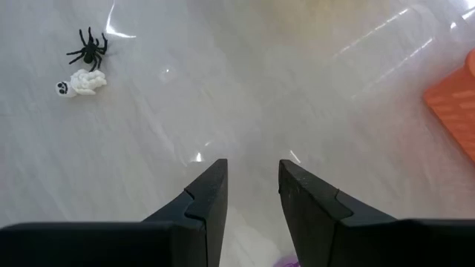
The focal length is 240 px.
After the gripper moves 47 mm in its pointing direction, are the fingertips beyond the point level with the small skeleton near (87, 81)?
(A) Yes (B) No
(B) No

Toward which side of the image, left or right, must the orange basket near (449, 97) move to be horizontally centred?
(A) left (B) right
(A) left

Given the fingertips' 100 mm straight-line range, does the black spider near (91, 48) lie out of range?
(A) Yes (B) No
(A) Yes

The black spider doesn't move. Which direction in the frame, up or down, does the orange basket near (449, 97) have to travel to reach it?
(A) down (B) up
(B) up

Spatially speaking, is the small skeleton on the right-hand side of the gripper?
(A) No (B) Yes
(A) No

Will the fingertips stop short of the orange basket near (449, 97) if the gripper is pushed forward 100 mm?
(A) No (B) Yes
(A) No

